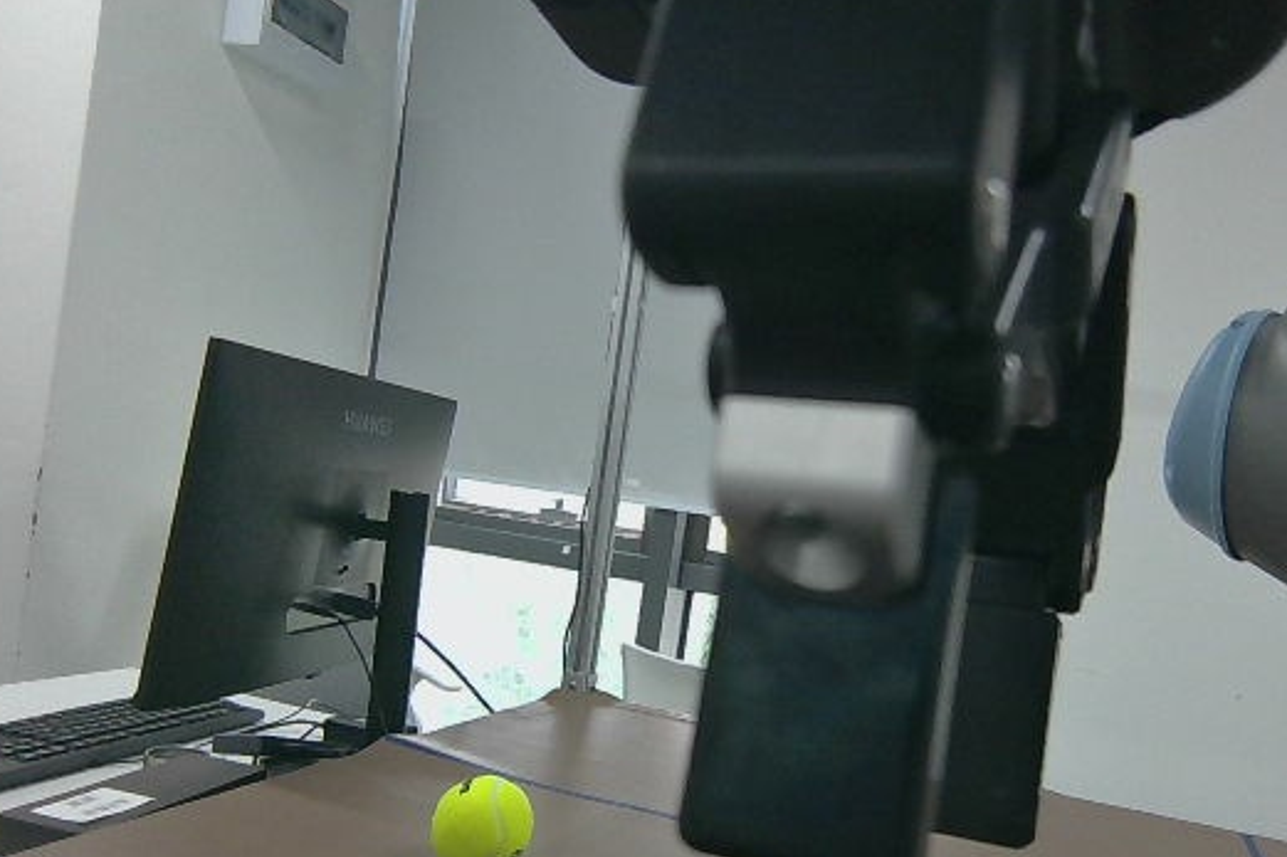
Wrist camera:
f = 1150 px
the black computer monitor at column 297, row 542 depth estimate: 110.5 centimeters
